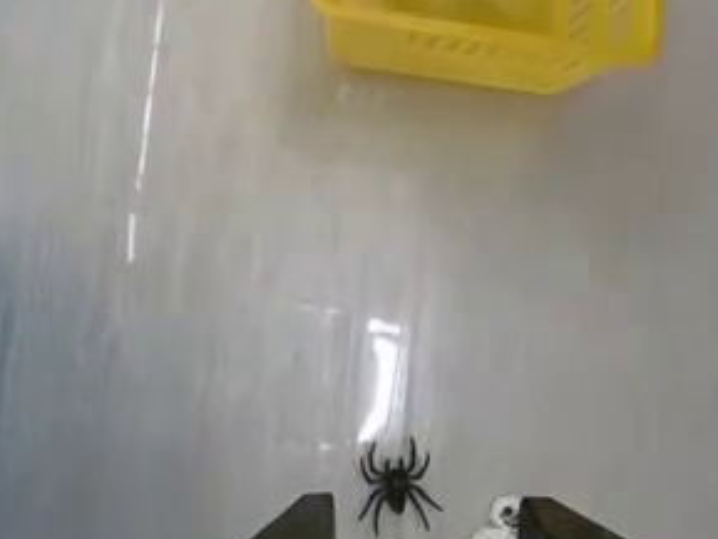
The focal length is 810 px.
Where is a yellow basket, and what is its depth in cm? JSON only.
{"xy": [552, 6], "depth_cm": 30.6}
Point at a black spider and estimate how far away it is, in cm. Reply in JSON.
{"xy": [391, 480], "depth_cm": 28.6}
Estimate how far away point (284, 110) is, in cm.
29.1
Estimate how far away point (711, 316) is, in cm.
31.4
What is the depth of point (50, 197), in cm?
27.5
